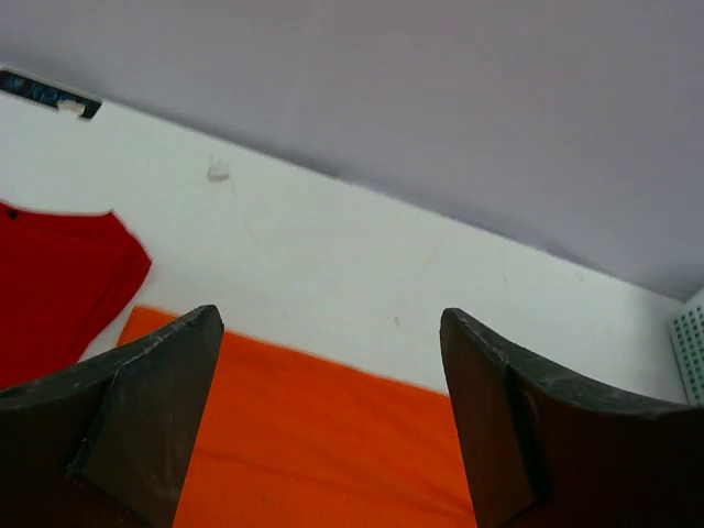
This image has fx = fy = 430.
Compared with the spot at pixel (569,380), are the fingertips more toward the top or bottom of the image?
Top
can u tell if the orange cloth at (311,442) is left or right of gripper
Left
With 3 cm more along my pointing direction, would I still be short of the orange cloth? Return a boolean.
True
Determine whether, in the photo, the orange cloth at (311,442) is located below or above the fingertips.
Below
